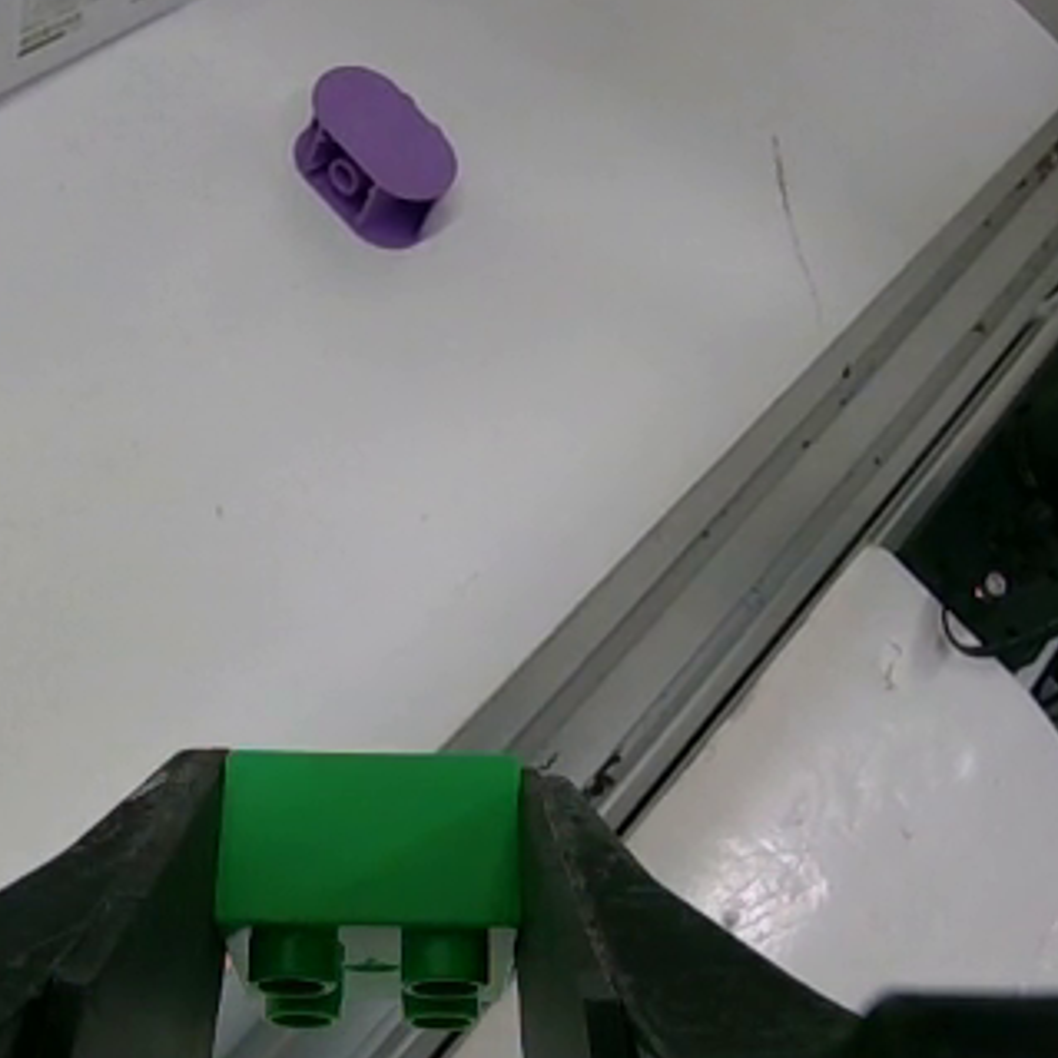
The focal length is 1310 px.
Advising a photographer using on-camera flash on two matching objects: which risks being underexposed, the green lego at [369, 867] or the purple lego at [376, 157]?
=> the purple lego
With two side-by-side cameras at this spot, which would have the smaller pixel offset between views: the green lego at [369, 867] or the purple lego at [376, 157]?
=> the purple lego
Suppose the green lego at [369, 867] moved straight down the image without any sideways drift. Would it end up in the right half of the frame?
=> no
